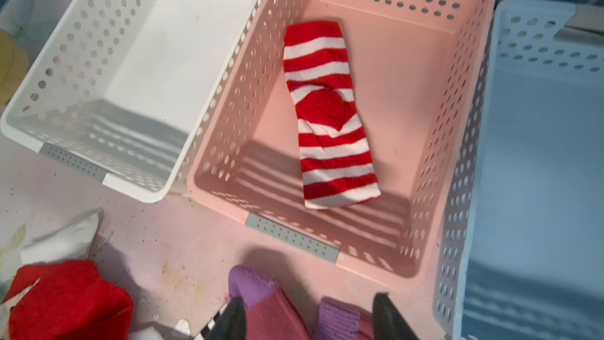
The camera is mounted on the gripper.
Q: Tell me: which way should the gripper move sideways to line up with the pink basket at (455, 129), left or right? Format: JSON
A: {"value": "right"}
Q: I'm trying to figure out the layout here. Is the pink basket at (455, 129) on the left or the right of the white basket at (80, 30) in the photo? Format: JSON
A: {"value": "right"}
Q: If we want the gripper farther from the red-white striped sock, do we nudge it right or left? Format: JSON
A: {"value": "left"}
